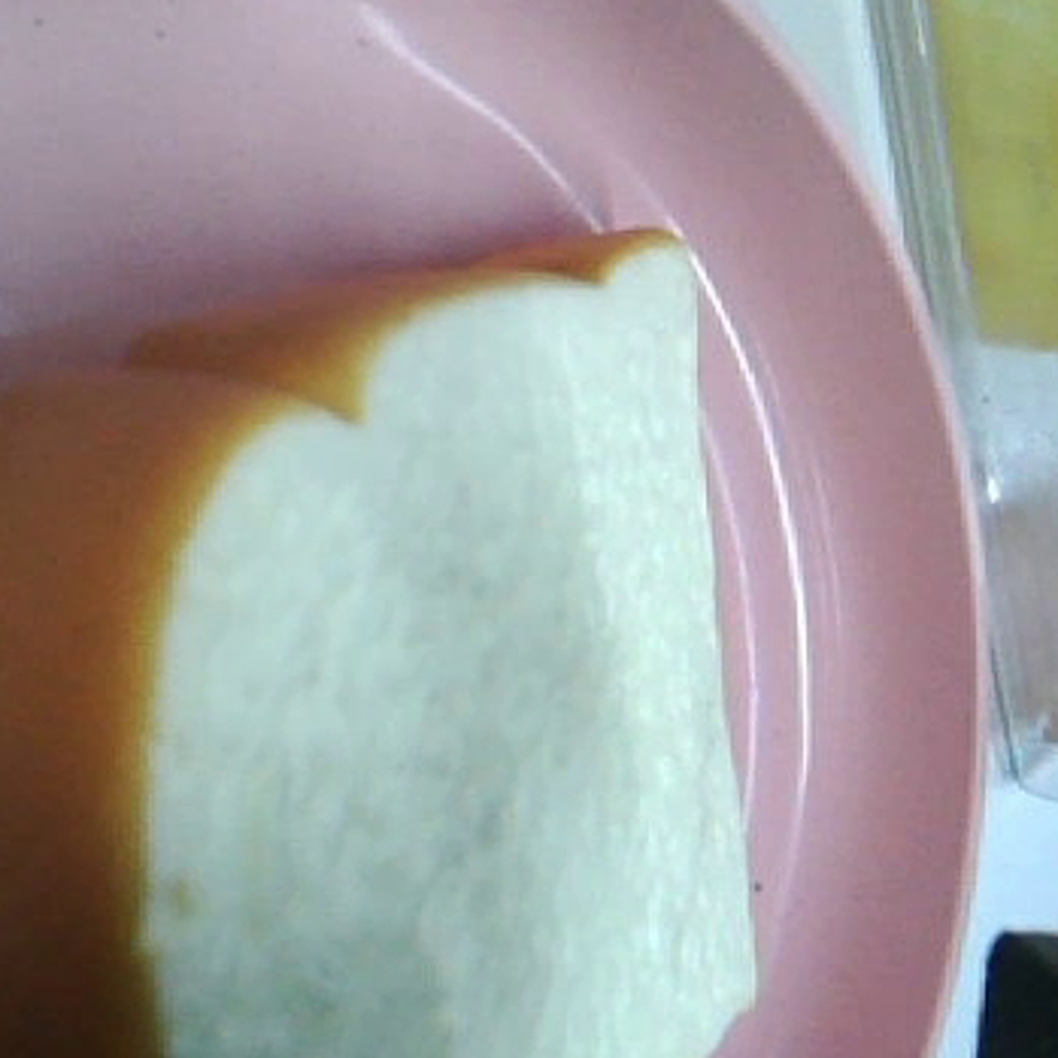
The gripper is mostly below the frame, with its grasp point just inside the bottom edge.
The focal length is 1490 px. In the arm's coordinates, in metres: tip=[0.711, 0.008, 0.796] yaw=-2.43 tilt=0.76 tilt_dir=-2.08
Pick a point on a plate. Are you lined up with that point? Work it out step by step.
Plate: at (838, 601)
Going straight down, the gripper lands at: (142, 887)
Error right in the picture ≈ 0.114 m
Error up in the picture ≈ 0.027 m
Picture right, in the arm's axes = (cos(yaw), sin(yaw)) = (cos(-2.43), sin(-2.43)) = (-0.757, -0.653)
Picture up, in the arm's axes = (-sin(yaw), cos(yaw)) = (0.653, -0.757)
Move = error right × picture right + error up × picture up = 0.114 × (-0.757, -0.653) + 0.027 × (0.653, -0.757) = (-0.069, -0.095) m
New position = tip + move = (0.711, 0.008) + (-0.069, -0.095) = (0.642, -0.087) m
Distance to move = √((-0.069)² + (-0.095)²) = 0.117 m
Lined up (within 0.02 m)? 0.117 ≥ 0.02, so no
